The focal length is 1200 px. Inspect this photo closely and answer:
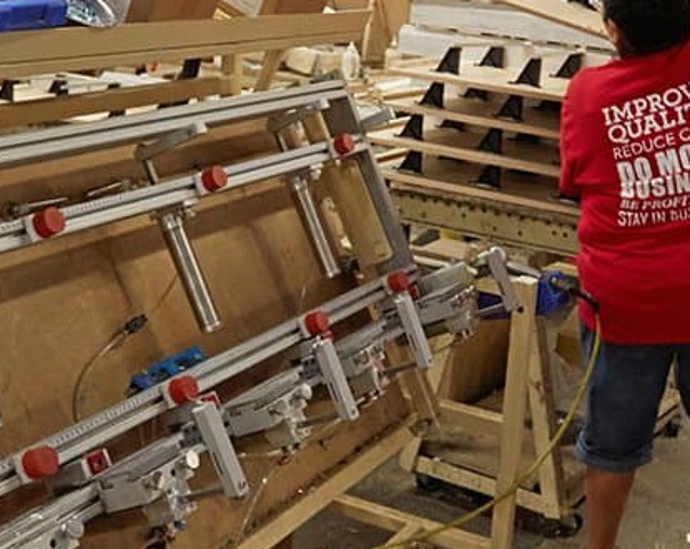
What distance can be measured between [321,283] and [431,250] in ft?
2.18

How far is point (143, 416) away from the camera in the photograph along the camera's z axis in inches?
84.4

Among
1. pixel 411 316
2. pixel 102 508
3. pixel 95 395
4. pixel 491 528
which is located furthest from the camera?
pixel 491 528

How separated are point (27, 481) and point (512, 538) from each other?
2.12 m

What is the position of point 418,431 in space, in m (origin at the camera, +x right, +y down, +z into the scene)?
(0.19, 0.42, 3.17)

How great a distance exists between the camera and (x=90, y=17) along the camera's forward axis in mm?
2322

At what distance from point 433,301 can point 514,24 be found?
80.2 inches

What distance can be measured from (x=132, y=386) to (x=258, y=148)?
2.92 feet

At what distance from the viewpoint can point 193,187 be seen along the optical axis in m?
2.44

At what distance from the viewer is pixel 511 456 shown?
3.30m

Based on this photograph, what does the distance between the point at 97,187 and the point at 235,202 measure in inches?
18.1

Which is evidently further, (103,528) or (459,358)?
(459,358)

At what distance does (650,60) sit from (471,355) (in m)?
1.60

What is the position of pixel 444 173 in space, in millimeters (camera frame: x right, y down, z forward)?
(333, -335, 4041)

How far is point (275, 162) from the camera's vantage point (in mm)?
2684

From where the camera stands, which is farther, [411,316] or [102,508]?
[411,316]

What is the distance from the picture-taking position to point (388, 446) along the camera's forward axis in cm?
300

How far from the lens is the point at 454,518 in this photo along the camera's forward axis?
390cm

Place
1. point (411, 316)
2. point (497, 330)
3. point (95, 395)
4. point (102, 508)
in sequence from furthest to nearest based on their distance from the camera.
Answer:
1. point (497, 330)
2. point (411, 316)
3. point (95, 395)
4. point (102, 508)

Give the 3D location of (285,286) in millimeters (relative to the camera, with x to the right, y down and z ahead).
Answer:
(-146, 31, 2910)

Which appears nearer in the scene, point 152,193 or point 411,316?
point 152,193

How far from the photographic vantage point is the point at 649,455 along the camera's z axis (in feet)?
10.6

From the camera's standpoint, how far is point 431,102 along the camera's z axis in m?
3.97
